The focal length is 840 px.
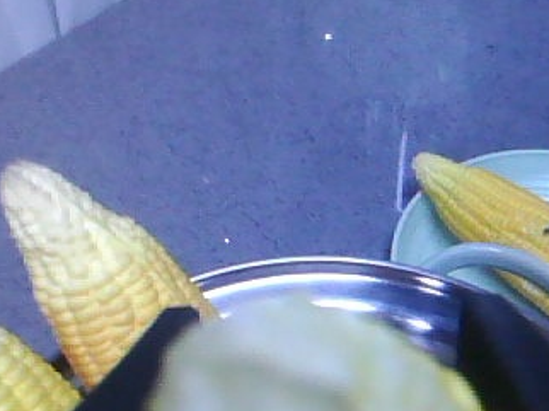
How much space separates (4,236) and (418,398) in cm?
47.0

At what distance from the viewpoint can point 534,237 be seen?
1.443ft

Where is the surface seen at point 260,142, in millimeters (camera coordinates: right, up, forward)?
(-9, 43, 575)

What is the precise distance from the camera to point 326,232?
51.6cm

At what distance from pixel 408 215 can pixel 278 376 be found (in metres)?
0.415

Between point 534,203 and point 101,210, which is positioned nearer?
point 101,210

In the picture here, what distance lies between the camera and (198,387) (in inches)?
3.33

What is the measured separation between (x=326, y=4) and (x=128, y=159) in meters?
0.235

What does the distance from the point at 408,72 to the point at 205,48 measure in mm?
158

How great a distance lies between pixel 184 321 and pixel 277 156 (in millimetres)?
459

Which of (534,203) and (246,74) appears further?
(246,74)

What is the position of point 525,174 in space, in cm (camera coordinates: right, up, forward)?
(15.6, 1.9, 51.5)

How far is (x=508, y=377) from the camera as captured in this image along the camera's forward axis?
0.094 meters

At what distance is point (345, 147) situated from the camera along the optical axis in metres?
0.571

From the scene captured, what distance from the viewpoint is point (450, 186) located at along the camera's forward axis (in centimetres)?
47.3

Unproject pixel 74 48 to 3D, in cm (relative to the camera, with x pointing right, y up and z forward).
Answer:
(-15.2, 12.0, 65.1)

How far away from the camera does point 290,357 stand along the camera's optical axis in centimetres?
8.0

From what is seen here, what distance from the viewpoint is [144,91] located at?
61.6cm

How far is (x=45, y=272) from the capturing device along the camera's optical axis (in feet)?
0.818

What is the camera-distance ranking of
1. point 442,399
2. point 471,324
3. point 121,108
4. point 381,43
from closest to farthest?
point 442,399 < point 471,324 < point 121,108 < point 381,43

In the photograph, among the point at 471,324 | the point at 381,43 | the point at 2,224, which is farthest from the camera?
the point at 381,43

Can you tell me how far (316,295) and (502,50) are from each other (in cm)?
39.4

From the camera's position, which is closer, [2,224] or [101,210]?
[101,210]
